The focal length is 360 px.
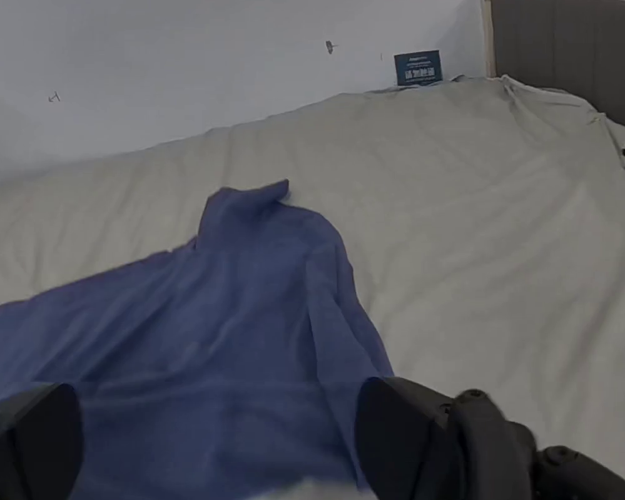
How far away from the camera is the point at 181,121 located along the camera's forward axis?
109.3 cm

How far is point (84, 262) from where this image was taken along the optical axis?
493mm

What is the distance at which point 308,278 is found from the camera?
1.353ft

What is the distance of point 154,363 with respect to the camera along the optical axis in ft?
1.085

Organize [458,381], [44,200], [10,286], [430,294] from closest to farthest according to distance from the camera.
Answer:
[458,381]
[430,294]
[10,286]
[44,200]

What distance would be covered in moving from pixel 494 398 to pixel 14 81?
5.043 ft

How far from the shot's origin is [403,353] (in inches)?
12.91

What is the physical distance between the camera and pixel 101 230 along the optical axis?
1.886 feet

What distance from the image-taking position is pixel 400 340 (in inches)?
13.41

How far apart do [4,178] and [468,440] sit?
5.425 ft

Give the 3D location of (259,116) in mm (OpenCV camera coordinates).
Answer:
(-165, -450, 1134)

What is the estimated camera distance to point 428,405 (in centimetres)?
8.4

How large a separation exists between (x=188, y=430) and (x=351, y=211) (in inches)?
14.56

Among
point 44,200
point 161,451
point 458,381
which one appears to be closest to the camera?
point 161,451

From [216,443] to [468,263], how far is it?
331 mm

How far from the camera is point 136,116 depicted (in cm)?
105.1

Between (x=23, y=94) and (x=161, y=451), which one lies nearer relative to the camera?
(x=161, y=451)

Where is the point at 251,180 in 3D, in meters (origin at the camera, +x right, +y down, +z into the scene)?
(-0.114, -0.131, 0.657)

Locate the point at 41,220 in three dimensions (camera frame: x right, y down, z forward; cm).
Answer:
(-61.7, -6.0, 65.2)

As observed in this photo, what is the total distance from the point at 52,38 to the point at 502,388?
1.427m

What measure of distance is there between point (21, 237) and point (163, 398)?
0.593 metres

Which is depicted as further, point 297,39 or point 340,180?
point 297,39
